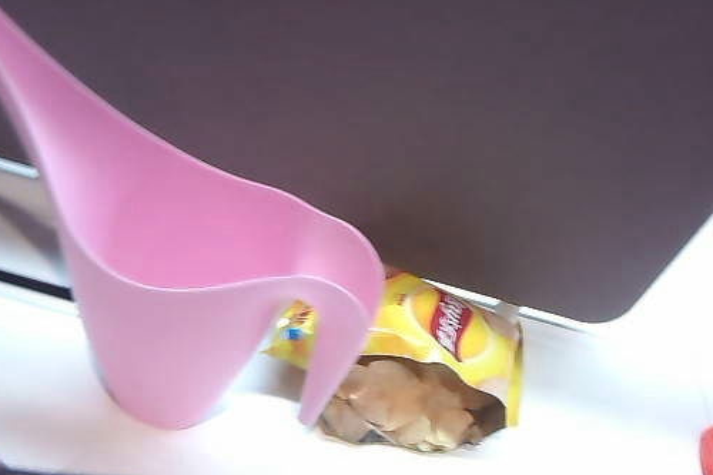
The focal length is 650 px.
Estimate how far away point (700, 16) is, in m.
0.427
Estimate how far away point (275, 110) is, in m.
0.540
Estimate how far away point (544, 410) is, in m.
0.593
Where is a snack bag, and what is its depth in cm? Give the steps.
Location: (432, 384)
Edges: (405, 447), (470, 304)
Size in the image = sqrt((470 - 405)^2 + (447 - 304)^2) = 157 px
Actual size: about 14.1 cm
Distance = focal length * actual size / size in the image = 650 * 14.1 / 157 = 58.4 cm
